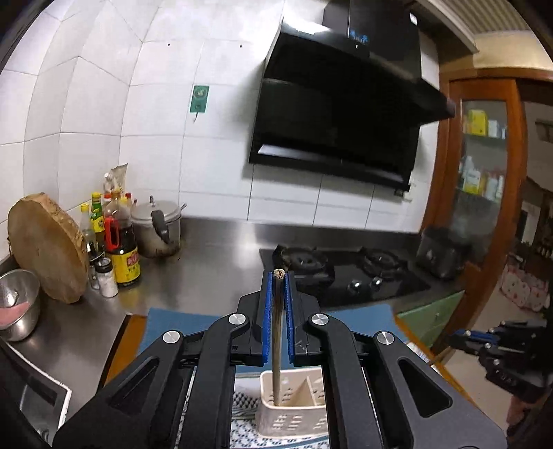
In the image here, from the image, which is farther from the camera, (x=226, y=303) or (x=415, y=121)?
(x=415, y=121)

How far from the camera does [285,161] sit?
34.80 inches

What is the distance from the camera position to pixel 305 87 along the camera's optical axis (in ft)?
2.514

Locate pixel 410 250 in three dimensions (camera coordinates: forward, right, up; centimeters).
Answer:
(123.8, 88.7, -18.1)

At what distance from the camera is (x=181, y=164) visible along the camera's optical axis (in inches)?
33.20

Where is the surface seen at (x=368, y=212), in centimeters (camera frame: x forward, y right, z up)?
(112.7, 50.3, 5.9)

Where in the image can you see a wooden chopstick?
(275,345)

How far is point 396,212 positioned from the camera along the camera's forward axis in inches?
46.29

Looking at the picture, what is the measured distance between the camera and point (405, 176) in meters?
1.027

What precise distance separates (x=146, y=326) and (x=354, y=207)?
1.062 meters

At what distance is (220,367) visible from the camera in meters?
0.054

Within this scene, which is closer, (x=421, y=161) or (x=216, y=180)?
(x=216, y=180)

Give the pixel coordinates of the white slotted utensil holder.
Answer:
(294, 408)

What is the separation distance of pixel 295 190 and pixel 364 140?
0.417 m

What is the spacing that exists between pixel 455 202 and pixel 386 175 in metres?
0.591

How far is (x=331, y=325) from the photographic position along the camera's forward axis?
2.95 inches

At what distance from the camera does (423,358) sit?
1.195 ft

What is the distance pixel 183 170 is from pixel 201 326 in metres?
0.678

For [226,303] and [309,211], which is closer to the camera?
[226,303]
